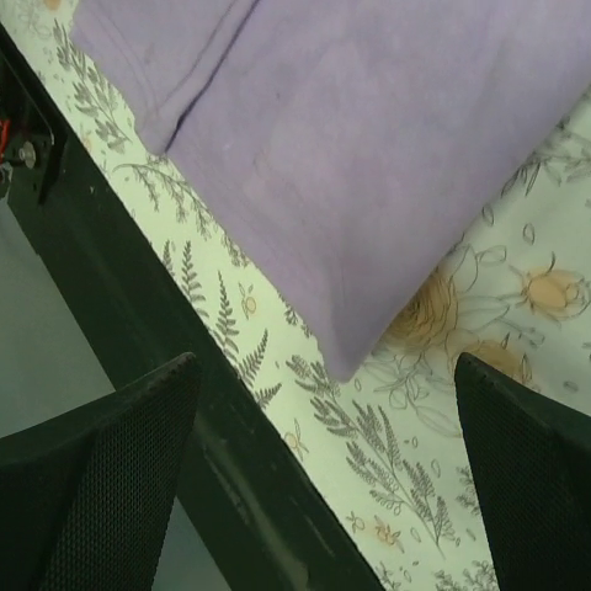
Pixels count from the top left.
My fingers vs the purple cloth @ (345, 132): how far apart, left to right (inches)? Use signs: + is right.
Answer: 0.3
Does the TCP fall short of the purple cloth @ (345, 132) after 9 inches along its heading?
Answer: No
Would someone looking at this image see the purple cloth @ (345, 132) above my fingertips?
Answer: Yes
